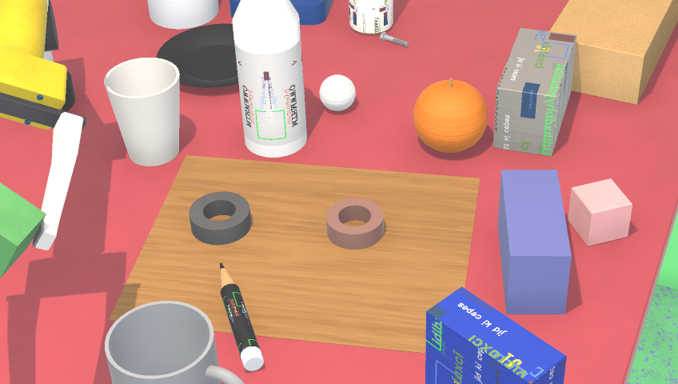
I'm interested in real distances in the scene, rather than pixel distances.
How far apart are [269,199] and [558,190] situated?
29.2 cm

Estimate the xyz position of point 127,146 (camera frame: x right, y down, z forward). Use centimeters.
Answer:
(-22.1, -4.7, 122.7)

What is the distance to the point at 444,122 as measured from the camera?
1185mm

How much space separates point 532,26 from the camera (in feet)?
4.683

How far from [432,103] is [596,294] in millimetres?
265

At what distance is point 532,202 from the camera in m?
1.053

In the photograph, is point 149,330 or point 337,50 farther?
point 337,50

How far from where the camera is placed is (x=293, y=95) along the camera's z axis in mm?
1200

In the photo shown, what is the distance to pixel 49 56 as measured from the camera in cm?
128.6

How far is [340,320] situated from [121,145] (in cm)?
36.5

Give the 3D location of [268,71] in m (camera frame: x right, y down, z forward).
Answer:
(-0.071, -0.120, 1.170)

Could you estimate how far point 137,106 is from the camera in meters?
1.173

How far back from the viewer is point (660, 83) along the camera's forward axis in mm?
1319

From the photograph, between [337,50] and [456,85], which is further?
[337,50]

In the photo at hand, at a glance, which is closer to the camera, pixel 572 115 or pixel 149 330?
pixel 149 330

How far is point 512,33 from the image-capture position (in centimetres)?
141.7

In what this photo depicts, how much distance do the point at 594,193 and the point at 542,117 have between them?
0.405 ft
